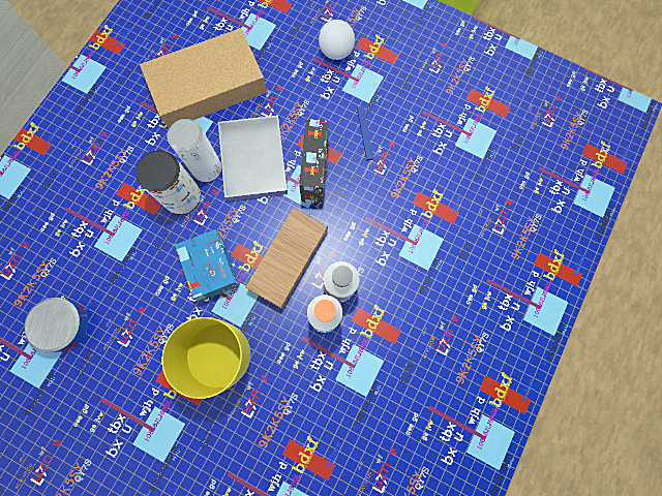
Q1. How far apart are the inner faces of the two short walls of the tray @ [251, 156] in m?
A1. 0.137

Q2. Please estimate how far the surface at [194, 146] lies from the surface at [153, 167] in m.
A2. 0.070

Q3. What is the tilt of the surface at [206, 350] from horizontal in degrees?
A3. 0

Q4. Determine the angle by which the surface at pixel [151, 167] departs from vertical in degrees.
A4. 90

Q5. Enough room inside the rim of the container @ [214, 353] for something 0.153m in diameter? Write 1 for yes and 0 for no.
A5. 0

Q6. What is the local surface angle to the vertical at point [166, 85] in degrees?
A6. 90

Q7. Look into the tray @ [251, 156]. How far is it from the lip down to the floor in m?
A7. 0.017

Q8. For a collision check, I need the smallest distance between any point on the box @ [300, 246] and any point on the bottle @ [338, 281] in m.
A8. 0.037

